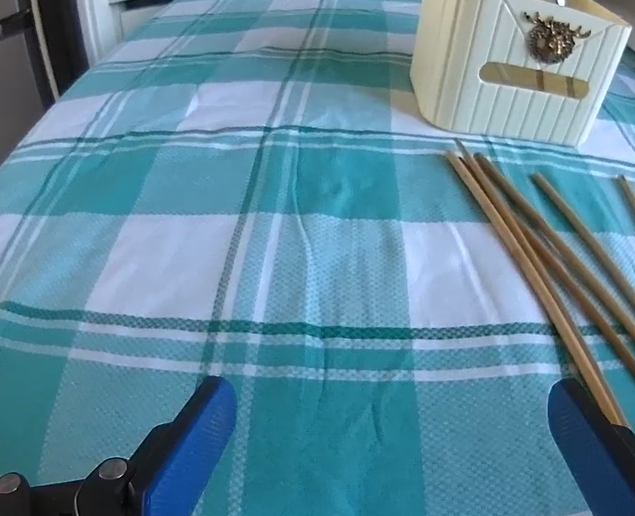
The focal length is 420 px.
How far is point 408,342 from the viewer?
0.191 meters

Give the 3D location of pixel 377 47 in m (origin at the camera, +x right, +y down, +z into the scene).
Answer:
(0.060, -0.240, 0.431)

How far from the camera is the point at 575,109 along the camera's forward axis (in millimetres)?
282

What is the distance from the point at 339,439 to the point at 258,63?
373 millimetres

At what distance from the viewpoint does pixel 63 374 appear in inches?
7.07

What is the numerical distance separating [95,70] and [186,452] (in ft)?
1.649

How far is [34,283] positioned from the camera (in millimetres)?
218

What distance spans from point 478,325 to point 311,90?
258 millimetres

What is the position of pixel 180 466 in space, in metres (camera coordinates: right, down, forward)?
(-0.032, 0.046, 0.082)

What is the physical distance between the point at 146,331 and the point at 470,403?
0.522 feet

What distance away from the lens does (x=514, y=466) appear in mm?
147

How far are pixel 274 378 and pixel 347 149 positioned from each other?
0.584 feet

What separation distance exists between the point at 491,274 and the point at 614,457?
0.160m

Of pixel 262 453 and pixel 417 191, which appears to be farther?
pixel 417 191

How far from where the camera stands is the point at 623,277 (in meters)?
0.208

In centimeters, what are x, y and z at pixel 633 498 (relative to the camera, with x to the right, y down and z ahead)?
(5.8, 4.6, 5.2)

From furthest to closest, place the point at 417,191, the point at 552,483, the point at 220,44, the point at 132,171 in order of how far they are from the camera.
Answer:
the point at 220,44 > the point at 132,171 > the point at 417,191 > the point at 552,483

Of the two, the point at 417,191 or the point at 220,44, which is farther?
the point at 220,44

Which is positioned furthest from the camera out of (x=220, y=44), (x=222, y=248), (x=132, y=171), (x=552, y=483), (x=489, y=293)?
(x=220, y=44)

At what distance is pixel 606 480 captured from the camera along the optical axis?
6.4 centimetres

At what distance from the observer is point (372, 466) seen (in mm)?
153

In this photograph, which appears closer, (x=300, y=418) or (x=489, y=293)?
(x=300, y=418)

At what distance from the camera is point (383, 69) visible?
0.389 meters
